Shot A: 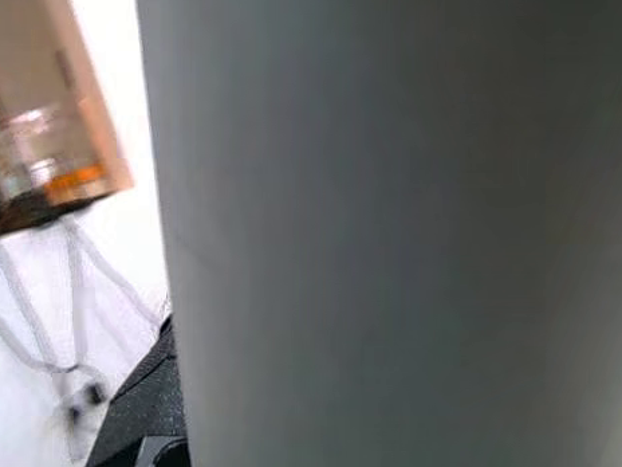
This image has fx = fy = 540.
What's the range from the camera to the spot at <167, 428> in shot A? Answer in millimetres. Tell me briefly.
Maybe 69 millimeters.
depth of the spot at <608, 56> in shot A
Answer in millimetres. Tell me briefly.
Somewhere near 44 millimeters.
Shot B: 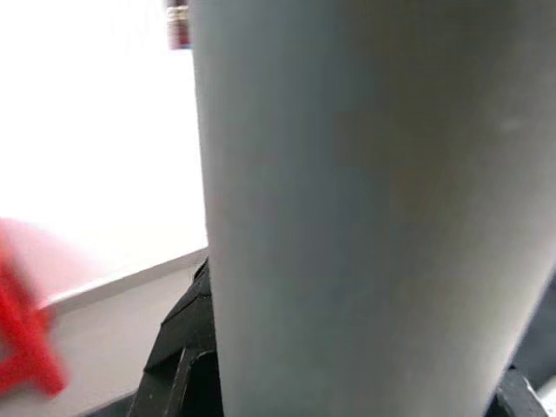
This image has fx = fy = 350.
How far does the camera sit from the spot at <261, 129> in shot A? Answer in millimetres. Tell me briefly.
Close to 49 millimeters.
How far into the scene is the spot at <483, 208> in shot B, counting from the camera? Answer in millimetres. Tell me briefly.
Approximately 40 millimeters.
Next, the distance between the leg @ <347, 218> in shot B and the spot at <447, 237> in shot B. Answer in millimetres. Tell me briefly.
Close to 12 millimeters.
